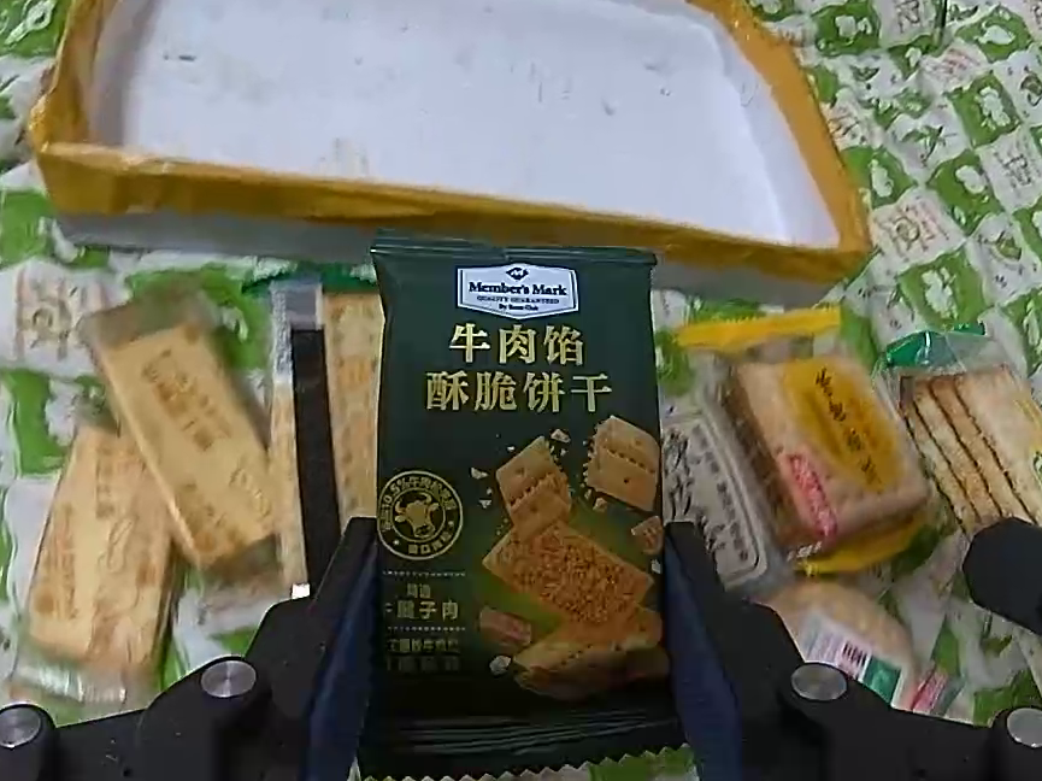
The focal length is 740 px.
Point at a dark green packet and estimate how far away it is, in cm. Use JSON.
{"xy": [519, 494], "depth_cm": 11.2}
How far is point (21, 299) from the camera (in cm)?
18.9
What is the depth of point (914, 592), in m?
0.236
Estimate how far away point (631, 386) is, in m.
0.122
